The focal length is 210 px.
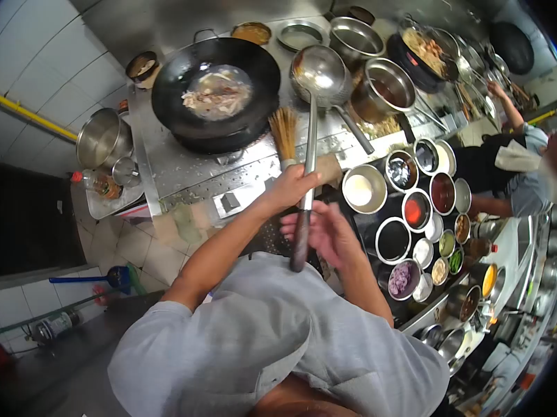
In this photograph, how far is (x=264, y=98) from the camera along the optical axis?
0.625m

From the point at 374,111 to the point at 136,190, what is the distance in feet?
3.269

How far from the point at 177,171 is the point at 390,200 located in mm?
855

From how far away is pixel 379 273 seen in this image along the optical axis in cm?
74.9

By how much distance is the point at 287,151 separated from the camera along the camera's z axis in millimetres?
709

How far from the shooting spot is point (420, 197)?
690 millimetres

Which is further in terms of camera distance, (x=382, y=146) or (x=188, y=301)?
(x=382, y=146)

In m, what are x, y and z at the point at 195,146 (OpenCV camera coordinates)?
(-0.319, -0.240, 0.754)

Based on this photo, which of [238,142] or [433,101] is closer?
[238,142]

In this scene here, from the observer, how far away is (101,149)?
28.80 inches

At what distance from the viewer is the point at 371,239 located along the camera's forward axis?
0.740m

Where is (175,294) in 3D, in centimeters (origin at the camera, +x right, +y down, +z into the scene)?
(-18.2, 15.7, 32.9)

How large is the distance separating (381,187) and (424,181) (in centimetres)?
19.1

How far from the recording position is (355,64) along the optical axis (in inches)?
27.18

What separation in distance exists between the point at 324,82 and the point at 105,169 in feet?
2.717

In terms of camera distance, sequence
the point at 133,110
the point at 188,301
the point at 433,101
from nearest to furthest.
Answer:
the point at 188,301 < the point at 133,110 < the point at 433,101

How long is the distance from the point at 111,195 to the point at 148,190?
183 millimetres

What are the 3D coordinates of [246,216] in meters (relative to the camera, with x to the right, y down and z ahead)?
(-0.057, 0.015, 0.377)

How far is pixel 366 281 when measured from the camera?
1.256 ft

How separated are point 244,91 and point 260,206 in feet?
1.689

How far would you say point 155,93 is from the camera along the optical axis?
0.546 meters

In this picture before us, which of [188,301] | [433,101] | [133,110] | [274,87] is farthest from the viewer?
[433,101]
